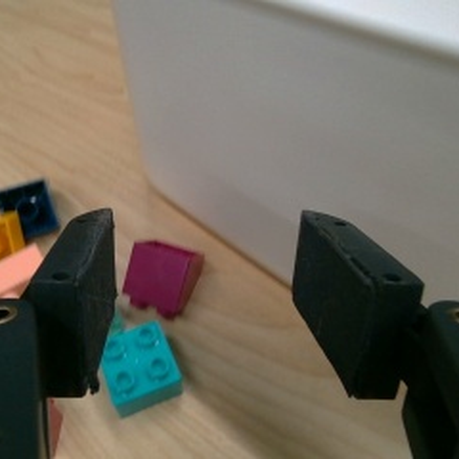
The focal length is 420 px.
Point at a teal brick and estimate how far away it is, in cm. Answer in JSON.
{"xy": [142, 366], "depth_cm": 18.5}
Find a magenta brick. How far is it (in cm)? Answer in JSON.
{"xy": [163, 278], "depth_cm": 21.0}
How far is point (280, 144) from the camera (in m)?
0.156
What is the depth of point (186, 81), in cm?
17.5
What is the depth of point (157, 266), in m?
0.211
